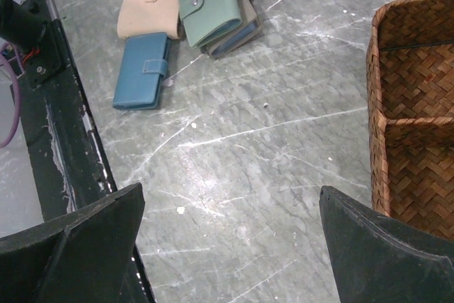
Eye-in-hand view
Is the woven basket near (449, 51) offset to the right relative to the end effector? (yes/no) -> Yes.
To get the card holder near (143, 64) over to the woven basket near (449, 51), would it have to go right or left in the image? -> right
